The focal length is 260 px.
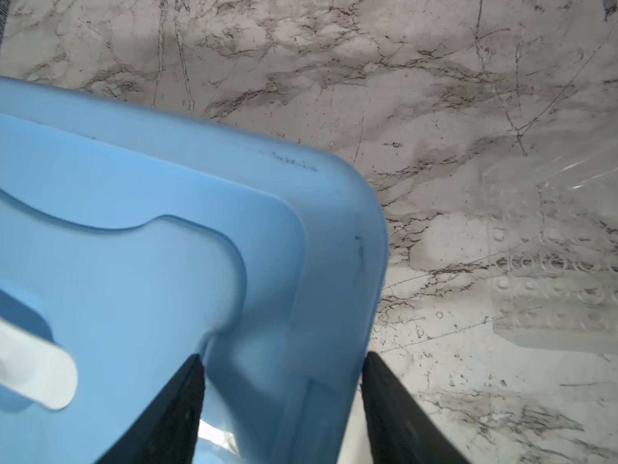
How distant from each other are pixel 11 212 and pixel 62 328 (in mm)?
63

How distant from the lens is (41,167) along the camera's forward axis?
10.9cm

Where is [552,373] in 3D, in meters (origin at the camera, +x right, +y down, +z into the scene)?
(0.192, 0.105, 0.236)

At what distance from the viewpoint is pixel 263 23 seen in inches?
11.79

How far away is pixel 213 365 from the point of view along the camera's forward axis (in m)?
0.107

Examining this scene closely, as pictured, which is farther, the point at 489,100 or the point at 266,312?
the point at 489,100

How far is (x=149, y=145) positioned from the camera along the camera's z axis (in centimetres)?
9.2

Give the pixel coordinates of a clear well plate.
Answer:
[568,277]

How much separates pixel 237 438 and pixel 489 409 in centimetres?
23.2

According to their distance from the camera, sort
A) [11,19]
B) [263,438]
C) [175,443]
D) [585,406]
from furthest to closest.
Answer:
[11,19] → [585,406] → [263,438] → [175,443]

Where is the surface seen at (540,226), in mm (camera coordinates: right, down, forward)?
(193, -5, 244)

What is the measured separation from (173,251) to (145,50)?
37.1 cm

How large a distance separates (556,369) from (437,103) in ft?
0.761

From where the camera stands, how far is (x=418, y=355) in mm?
250

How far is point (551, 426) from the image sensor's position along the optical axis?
23.4 centimetres

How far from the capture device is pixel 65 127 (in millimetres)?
96

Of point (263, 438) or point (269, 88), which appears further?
point (269, 88)

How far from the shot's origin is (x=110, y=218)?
0.346ft
